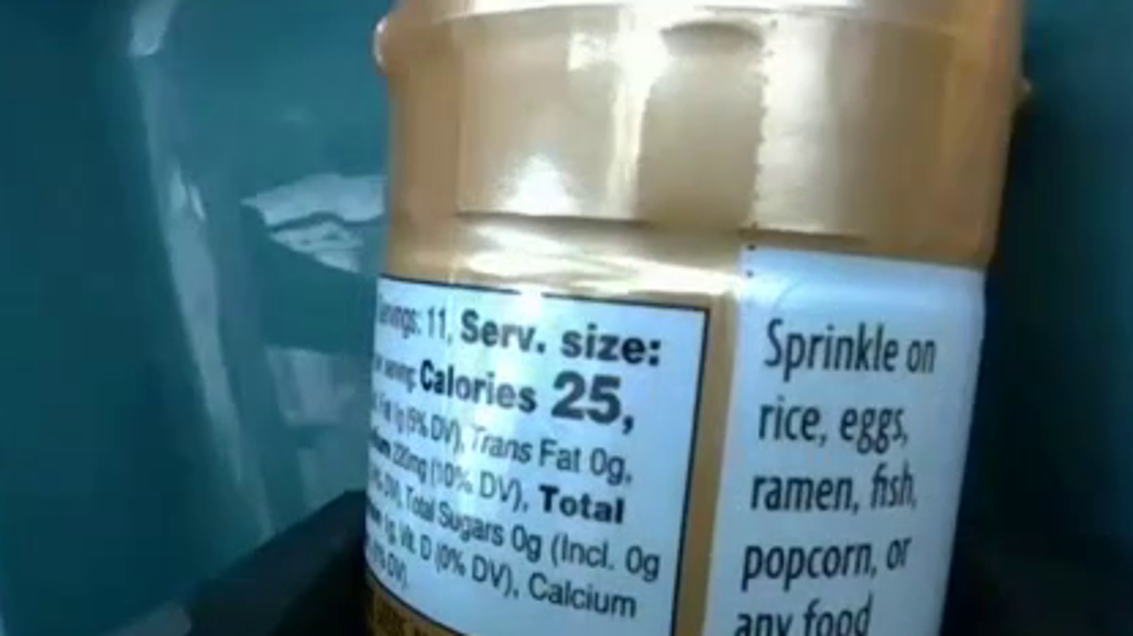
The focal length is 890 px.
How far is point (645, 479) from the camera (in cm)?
6.6
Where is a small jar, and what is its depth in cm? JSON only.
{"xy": [703, 72], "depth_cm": 6.3}
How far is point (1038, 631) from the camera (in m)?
0.072
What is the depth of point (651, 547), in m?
0.067
